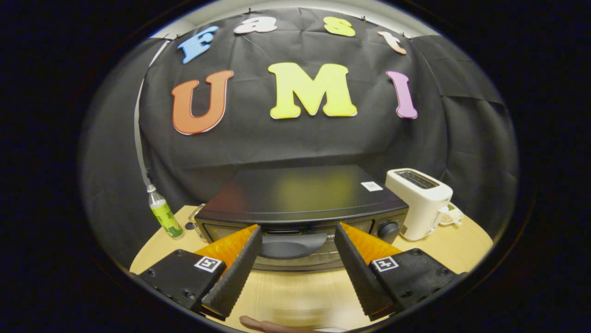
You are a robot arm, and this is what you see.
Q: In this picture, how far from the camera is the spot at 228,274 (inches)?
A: 2.4
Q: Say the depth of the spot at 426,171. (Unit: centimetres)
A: 64.8
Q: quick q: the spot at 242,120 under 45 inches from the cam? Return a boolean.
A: true
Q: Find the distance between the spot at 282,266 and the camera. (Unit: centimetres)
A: 22.5
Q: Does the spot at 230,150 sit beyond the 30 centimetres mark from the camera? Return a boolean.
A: true
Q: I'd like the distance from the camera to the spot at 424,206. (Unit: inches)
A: 9.2
